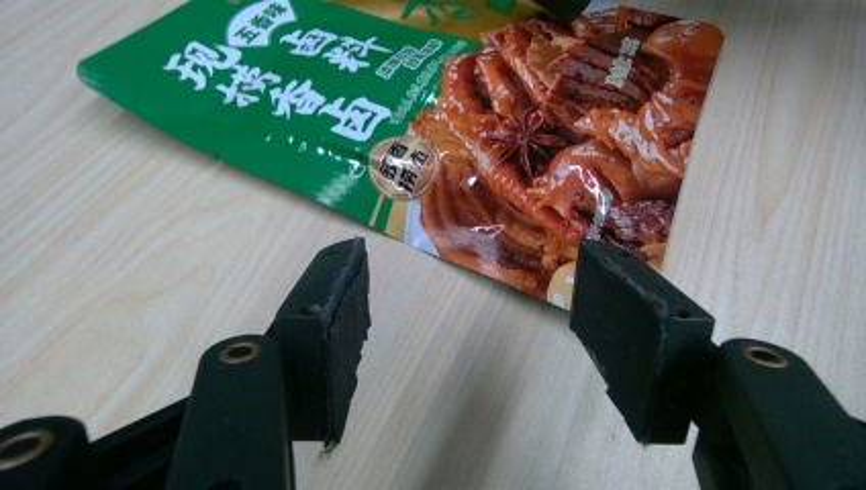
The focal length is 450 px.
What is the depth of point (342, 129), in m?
0.17
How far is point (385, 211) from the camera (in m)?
0.16
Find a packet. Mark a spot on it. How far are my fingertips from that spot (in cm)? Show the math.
Where the fingertips would meet: pixel (470, 274), depth: about 11.4 cm
Packet: pixel (483, 125), depth: about 16.7 cm
Forward = object depth - fingertip depth = 16.7 - 11.4 = 5.3 cm
Right of the fingertips: about 0.9 cm
Down from the fingertips: about -5.3 cm
Total distance = sqrt(forward^2 + right^2 + down^2) = sqrt(5.3^2 + 0.9^2 + (-5.3)^2) = 7.5 cm
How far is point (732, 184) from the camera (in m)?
0.17
